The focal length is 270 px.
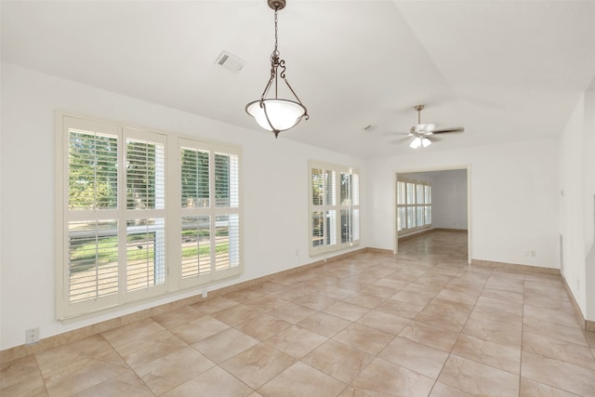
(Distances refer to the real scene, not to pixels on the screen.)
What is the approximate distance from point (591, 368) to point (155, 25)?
15.0 feet

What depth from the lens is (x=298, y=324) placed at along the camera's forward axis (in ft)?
10.0

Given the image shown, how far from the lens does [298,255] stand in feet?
17.4

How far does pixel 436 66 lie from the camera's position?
2.93m

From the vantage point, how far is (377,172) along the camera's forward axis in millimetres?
7102

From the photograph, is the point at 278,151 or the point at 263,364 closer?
the point at 263,364

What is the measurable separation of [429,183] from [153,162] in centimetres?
1127

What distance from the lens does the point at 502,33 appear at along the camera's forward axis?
214cm

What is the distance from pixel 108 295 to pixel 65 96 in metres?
2.09

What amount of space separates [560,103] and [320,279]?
13.7ft

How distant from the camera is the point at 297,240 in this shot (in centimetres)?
526

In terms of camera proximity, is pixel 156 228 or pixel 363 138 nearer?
pixel 156 228

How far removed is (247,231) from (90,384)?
254 cm

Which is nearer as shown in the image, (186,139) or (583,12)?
(583,12)

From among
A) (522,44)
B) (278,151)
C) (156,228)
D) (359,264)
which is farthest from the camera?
(359,264)

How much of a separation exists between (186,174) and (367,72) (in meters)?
2.58

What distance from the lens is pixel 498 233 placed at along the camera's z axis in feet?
17.9

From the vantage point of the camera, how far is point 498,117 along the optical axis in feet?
13.9

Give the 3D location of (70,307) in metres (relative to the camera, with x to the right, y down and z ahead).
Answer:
(-2.24, 1.07, 2.64)

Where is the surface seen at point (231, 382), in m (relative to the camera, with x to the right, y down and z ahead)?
(-0.50, 1.42, 2.06)

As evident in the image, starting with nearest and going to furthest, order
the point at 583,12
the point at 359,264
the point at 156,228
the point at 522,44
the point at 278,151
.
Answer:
the point at 583,12 → the point at 522,44 → the point at 156,228 → the point at 278,151 → the point at 359,264

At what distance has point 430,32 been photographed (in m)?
2.31

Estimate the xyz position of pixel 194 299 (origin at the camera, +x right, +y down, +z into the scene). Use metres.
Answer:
(-1.40, 1.38, 3.66)
